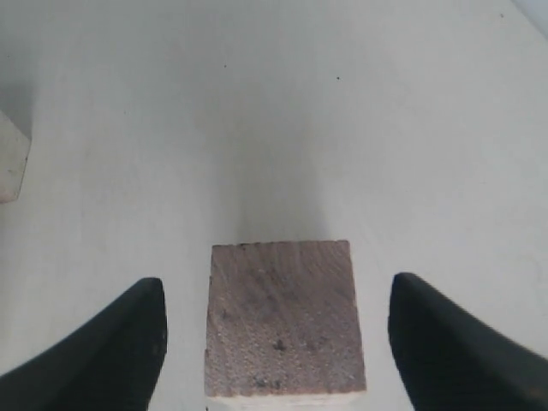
Operator: Which of the spot at (181,121) and the spot at (403,289) is at the front, depth-wise? Answer in JSON.
Robot: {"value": "spot at (403,289)"}
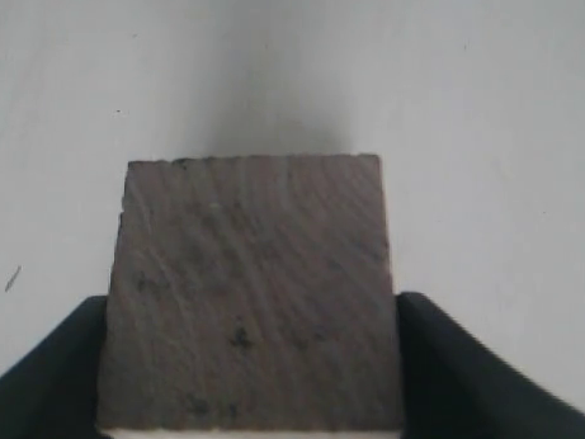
Operator: Which of the spot at (527,112) and the spot at (440,430) is at the front, depth-wise? Answer in JSON.
Robot: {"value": "spot at (440,430)"}
